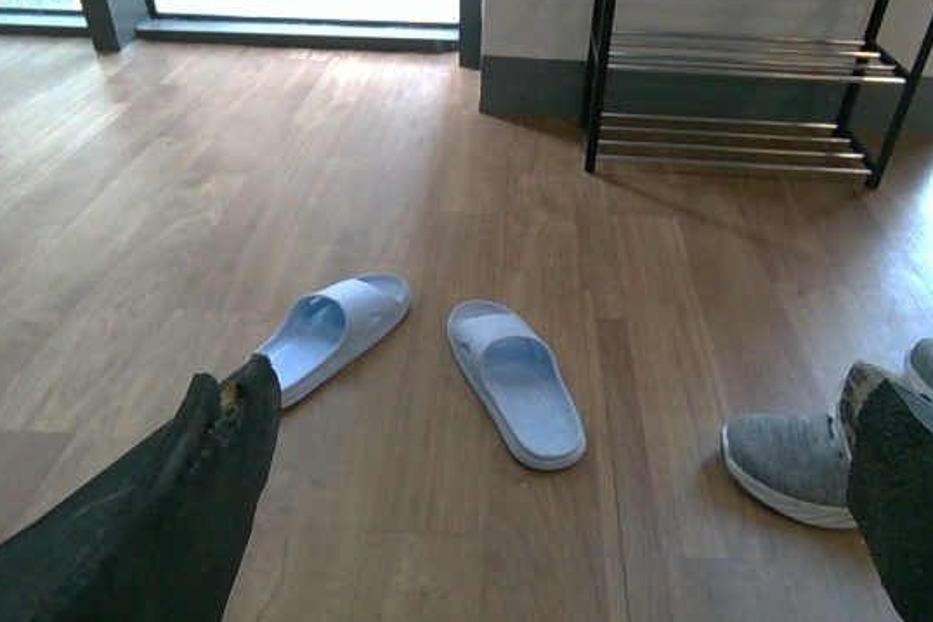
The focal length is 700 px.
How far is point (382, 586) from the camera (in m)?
0.571
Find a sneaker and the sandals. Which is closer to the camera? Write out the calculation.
Sneaker: pixel (791, 461), depth ~ 64.4 cm
Sandals: pixel (514, 383), depth ~ 73.5 cm
Comparison: 64.4 < 73.5
Closer: sneaker
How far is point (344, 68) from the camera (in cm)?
160.8
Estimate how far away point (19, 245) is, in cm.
97.3
